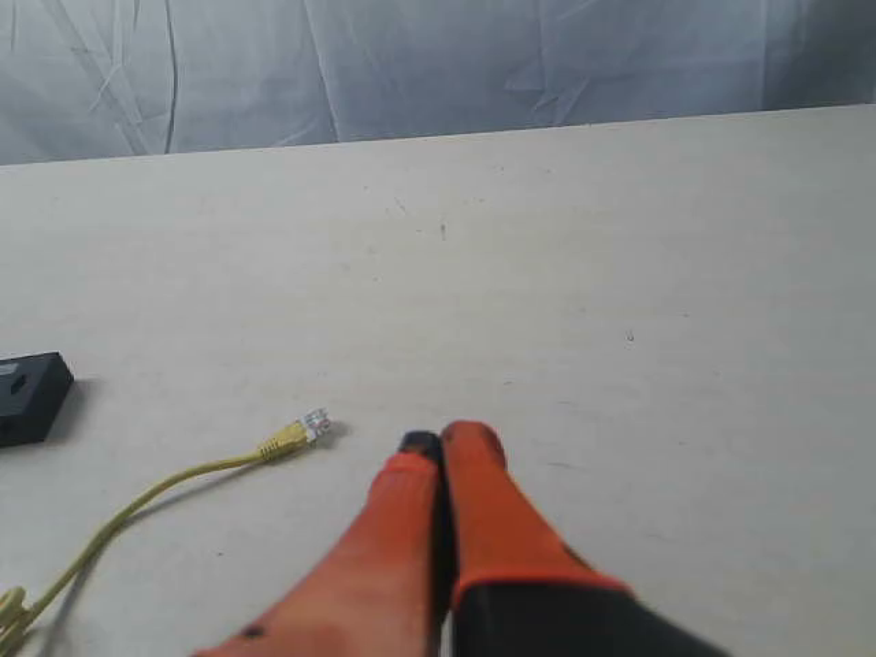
**Question:** What is the Euclidean distance from the gripper fingertips to the black box @ x=34, y=382 (mm)? Digits only.
**Answer:** 357

